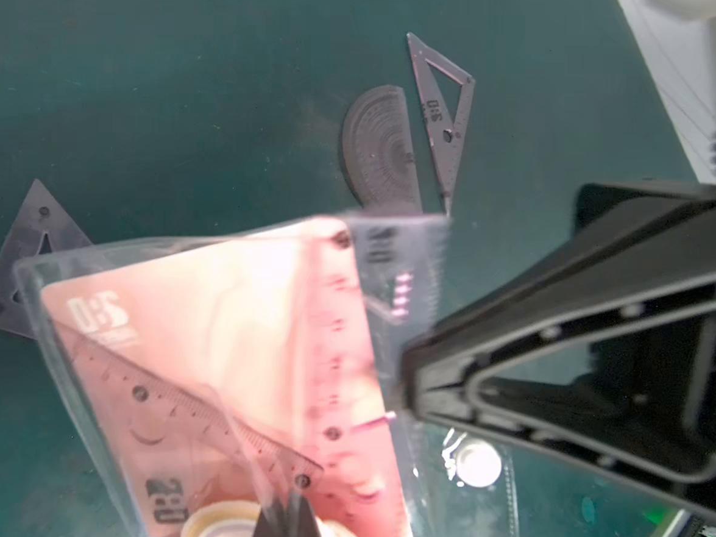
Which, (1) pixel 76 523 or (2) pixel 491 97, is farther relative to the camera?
(2) pixel 491 97

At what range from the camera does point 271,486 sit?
0.09 metres

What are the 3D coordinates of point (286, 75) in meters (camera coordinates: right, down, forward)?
(-0.047, -0.113, 0.258)

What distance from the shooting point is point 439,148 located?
0.31m

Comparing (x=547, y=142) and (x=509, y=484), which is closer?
(x=509, y=484)

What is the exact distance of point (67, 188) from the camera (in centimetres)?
18.1

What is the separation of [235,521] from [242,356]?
0.04 meters

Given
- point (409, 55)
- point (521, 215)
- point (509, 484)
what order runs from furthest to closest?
point (521, 215) → point (409, 55) → point (509, 484)

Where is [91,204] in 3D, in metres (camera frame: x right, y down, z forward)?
(-0.132, -0.030, 0.185)

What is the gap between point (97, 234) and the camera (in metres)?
0.18

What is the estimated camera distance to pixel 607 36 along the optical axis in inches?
18.03

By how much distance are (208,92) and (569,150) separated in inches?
12.06

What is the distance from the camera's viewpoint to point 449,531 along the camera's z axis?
255 millimetres

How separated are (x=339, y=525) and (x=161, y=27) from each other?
0.25m

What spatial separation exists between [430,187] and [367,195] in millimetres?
53

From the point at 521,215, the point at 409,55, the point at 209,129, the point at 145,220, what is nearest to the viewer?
the point at 145,220

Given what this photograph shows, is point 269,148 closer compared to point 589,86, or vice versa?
point 269,148

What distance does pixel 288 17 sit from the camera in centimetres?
26.8

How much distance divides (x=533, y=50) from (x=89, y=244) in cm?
38.3

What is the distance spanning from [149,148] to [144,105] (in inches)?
0.91

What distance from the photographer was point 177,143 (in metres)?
0.21

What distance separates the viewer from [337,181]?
263mm

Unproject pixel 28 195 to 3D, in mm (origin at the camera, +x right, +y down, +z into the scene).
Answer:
(-155, -33, 171)
